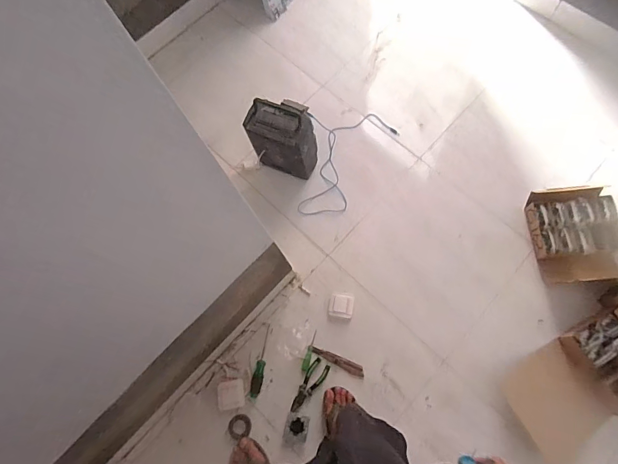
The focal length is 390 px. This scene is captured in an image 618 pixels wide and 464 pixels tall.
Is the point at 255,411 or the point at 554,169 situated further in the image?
the point at 554,169

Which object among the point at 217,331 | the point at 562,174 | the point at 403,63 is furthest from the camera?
the point at 403,63

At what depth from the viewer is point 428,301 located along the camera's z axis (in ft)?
4.173

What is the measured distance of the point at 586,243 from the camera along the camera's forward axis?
46.74 inches

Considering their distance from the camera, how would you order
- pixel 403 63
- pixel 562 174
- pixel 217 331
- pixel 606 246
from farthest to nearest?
pixel 403 63 > pixel 562 174 > pixel 606 246 > pixel 217 331

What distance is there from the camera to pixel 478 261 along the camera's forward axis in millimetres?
1289

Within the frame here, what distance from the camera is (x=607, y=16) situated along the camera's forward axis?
4.441 ft

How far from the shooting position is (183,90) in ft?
5.096

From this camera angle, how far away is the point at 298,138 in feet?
3.945

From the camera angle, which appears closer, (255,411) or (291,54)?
(255,411)

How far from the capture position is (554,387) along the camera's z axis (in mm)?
1144

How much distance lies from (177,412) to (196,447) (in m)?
0.115

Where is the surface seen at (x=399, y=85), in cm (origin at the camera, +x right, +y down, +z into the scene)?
(35.9, -58.1, 149.6)

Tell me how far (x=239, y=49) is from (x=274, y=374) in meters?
1.241

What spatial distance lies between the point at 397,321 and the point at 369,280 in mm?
155

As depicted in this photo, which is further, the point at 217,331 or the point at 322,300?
the point at 322,300

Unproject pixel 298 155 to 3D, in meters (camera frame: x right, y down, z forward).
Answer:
(-0.032, -0.248, 1.249)

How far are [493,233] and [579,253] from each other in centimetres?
25.1

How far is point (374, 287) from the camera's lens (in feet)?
4.240

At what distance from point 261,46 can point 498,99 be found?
96.7 cm

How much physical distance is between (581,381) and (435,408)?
1.365 feet

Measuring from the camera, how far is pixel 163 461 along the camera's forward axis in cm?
122.4

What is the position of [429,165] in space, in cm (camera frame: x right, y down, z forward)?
(44.1, -24.2, 138.5)
